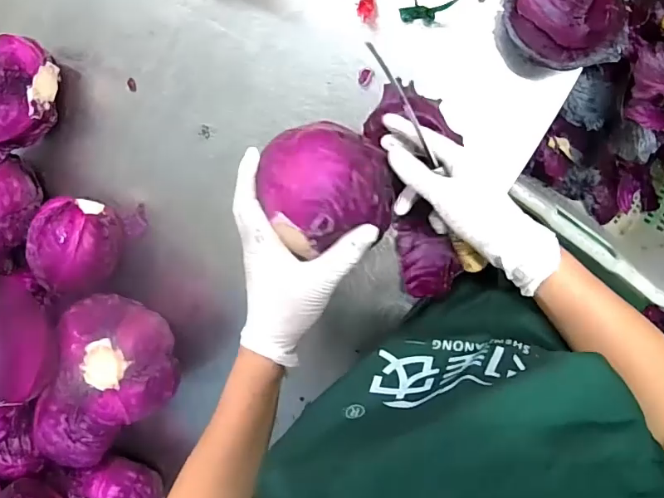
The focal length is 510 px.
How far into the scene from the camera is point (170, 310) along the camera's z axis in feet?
1.80

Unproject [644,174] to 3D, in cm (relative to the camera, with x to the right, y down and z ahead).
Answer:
(57.6, -13.2, 80.0)

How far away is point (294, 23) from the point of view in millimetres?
447

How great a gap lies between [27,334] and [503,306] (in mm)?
407

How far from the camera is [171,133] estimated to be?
496 millimetres

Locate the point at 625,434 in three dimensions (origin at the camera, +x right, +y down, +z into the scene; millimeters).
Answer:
(157, 94, 223)

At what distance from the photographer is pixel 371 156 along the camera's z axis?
1.279 ft

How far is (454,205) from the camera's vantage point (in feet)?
1.21

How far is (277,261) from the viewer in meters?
0.38

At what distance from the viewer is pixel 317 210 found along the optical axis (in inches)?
14.34

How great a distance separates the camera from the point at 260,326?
1.235 ft

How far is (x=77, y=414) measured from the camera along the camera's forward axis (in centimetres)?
48.8

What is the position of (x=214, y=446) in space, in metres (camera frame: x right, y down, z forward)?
(-0.085, 0.149, 0.356)
